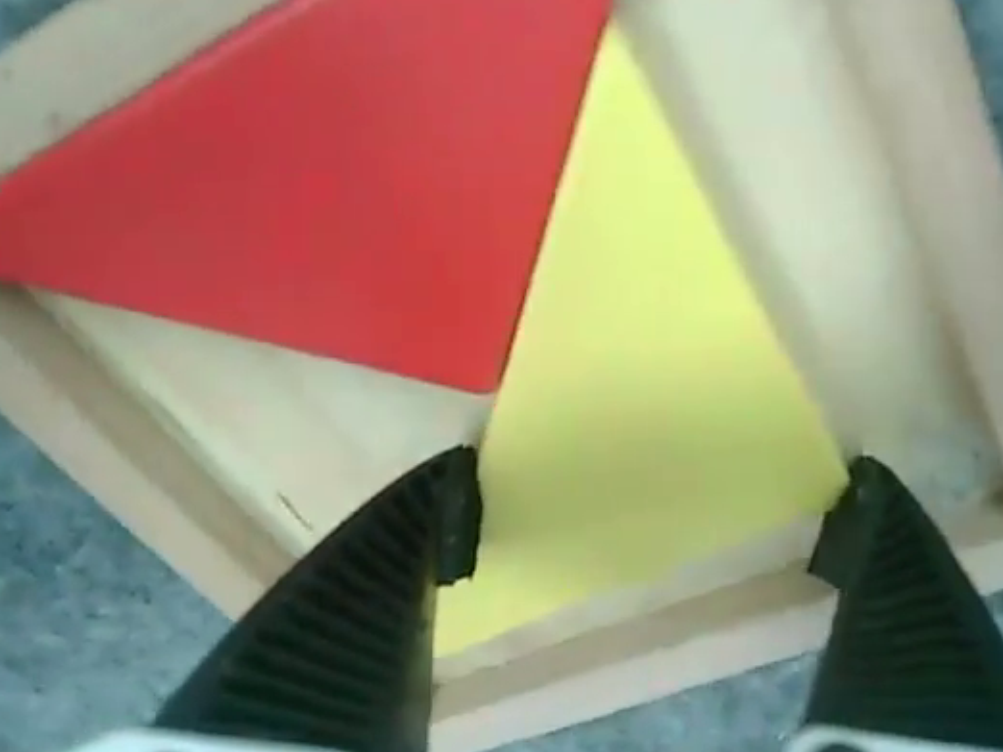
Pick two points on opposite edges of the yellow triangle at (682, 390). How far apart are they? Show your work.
Real size ≈ 4.9 cm
Edge pixels: (516, 341), (829, 434)
Size in pixels = √((829 - 516)² + (434 - 341)²) = 327 px
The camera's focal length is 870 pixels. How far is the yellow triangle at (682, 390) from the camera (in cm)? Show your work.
Distance from the camera = focal length · real size / size in pixels = 870 · 4.9 / 327 = 13.0 cm
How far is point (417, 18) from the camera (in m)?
0.100
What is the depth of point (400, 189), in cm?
11.1
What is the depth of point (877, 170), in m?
0.112
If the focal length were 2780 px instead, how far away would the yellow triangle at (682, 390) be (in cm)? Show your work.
Distance from the camera = focal length · real size / size in pixels = 2780 · 4.9 / 327 = 41.7 cm
